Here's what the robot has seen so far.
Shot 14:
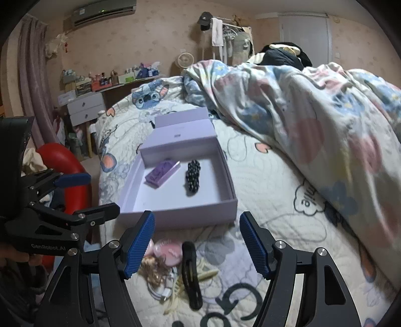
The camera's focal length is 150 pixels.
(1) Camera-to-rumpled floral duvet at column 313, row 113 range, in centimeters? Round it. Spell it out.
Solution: twenty-eight centimetres
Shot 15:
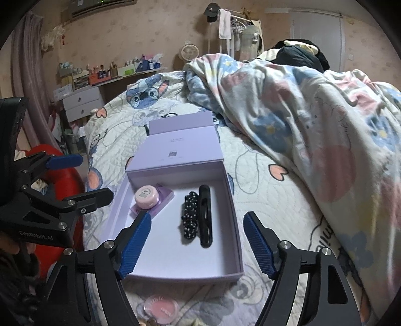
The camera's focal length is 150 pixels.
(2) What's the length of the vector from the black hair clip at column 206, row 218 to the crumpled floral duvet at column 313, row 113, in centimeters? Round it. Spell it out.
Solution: thirty-four centimetres
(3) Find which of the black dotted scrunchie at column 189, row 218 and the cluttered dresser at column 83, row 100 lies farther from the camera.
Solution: the cluttered dresser
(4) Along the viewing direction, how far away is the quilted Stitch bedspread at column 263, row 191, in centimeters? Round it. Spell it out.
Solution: thirty-one centimetres
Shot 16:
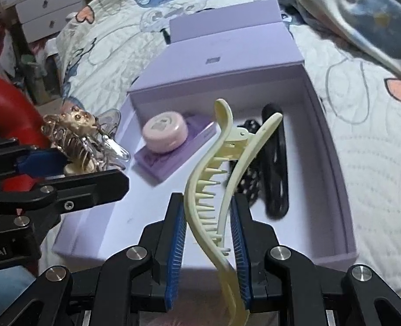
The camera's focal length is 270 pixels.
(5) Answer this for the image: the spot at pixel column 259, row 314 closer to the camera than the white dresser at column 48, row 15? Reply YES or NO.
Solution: YES
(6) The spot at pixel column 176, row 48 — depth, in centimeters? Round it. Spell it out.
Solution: forty-four centimetres
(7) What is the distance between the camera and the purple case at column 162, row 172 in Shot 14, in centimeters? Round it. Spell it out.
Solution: thirty-eight centimetres
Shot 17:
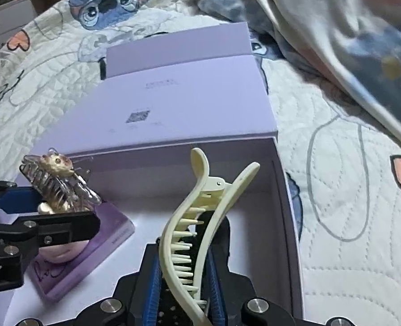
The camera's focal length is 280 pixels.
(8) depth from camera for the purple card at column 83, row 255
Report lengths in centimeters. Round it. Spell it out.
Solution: eighteen centimetres
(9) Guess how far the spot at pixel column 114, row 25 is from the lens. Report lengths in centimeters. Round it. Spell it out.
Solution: fifty-four centimetres
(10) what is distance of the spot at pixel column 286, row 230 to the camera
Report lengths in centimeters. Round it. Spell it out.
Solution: fifteen centimetres
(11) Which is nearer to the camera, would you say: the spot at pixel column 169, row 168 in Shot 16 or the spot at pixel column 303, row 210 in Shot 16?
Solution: the spot at pixel column 303, row 210 in Shot 16
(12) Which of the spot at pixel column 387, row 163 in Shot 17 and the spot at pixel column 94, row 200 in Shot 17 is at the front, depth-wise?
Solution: the spot at pixel column 94, row 200 in Shot 17
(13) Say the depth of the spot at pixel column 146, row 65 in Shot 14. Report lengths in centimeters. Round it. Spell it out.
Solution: one hundred fifty-two centimetres
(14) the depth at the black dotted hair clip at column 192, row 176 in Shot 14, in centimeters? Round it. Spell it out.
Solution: thirty-four centimetres
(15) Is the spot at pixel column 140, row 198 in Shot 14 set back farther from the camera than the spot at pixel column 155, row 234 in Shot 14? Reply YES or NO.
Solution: YES
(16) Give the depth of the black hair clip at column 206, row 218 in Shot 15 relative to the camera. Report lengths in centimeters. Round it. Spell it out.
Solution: twenty-five centimetres
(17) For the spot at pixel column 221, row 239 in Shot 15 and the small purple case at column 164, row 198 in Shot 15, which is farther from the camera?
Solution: the small purple case at column 164, row 198 in Shot 15
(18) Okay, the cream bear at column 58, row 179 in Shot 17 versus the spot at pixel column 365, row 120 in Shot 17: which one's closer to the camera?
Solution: the cream bear at column 58, row 179 in Shot 17
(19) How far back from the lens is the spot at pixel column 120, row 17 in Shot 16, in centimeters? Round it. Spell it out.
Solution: sixty-one centimetres
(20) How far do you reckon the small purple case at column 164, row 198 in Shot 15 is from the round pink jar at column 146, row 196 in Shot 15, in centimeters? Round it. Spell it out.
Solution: four centimetres
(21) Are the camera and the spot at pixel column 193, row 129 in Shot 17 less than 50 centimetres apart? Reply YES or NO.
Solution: YES
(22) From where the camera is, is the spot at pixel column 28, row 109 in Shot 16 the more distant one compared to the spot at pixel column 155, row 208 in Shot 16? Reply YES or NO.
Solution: YES
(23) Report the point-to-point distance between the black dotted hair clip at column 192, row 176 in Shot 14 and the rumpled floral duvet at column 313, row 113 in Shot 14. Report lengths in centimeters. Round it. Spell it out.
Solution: thirty-four centimetres
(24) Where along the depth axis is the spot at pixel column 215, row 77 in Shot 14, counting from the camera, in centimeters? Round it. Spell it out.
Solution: seventy-one centimetres
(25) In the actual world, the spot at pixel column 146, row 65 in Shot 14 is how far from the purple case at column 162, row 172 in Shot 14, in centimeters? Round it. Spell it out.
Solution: one hundred eighty-four centimetres
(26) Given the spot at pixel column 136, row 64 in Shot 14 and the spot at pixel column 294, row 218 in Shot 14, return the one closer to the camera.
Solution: the spot at pixel column 294, row 218 in Shot 14
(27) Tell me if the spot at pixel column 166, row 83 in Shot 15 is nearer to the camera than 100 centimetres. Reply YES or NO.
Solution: YES
